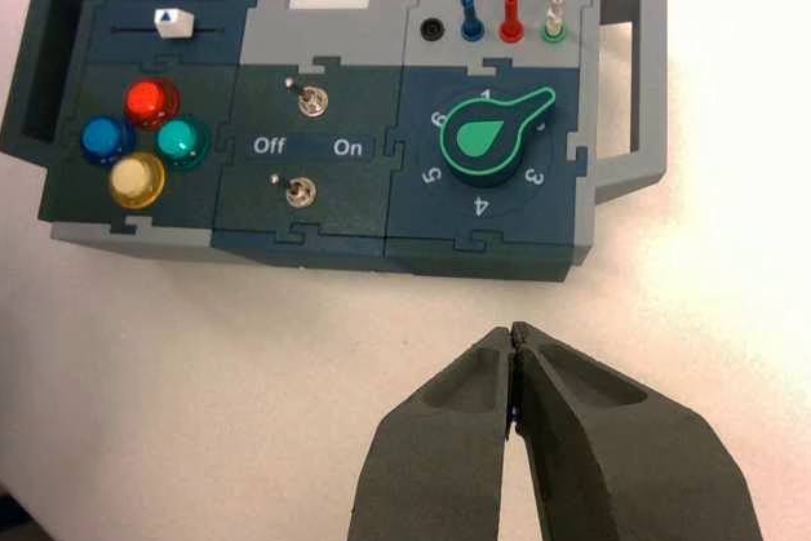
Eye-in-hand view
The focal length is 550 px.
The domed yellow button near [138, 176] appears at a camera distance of 309 millimeters.
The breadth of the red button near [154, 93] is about 29 millimeters.
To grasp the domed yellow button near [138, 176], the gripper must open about 29 millimeters.
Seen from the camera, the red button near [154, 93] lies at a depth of 317 millimeters.
